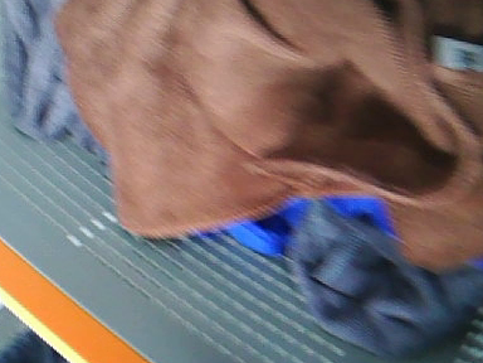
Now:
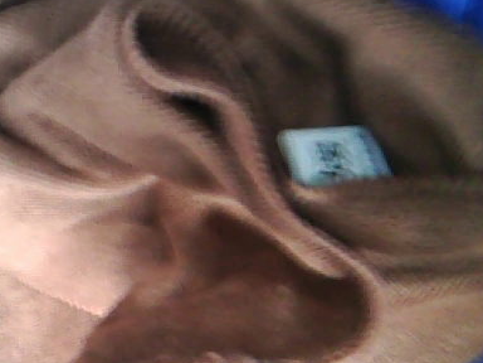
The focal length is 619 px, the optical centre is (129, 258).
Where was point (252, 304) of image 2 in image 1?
[382, 154]
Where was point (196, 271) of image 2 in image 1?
[349, 129]
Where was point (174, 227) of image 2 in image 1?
[342, 98]
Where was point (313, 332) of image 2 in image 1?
[420, 177]
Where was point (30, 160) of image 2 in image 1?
[258, 25]
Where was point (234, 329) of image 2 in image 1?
[365, 164]
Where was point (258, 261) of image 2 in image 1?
[397, 131]
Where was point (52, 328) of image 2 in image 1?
[225, 168]
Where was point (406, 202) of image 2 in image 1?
out of view
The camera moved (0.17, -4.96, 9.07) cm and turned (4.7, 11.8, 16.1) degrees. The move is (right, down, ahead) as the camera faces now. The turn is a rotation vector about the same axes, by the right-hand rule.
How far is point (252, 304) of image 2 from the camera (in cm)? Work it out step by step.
In image 1: (382, 154)
Lens distortion: small
With the camera's turn undone = (382, 154) rotated by (-4.7, -11.8, -16.1) degrees = (214, 165)
Parallax in y = 165 - 304 = -139 px
Pixels from centre = 165 - 258 = -93 px
Depth = (focal length · move down - pixels from centre · move ahead) / parallax = (619 · (-4.96) - (-93) · 9.07) / (-139) = (-3070.24 - (-843.51)) / (-139) = -2226.73 / (-139) = 16.0 cm
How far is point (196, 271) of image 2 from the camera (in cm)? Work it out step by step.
In image 1: (349, 129)
Lens distortion: small
With the camera's turn undone = (349, 129) rotated by (-4.7, -11.8, -16.1) degrees = (178, 150)
Parallax in y = 150 - 271 = -121 px
Pixels from centre = 150 - 258 = -108 px
Depth = (focal length · move down - pixels from centre · move ahead) / parallax = (619 · (-4.96) - (-108) · 9.07) / (-121) = (-3070.24 - (-979.56)) / (-121) = -2090.68 / (-121) = 17.3 cm
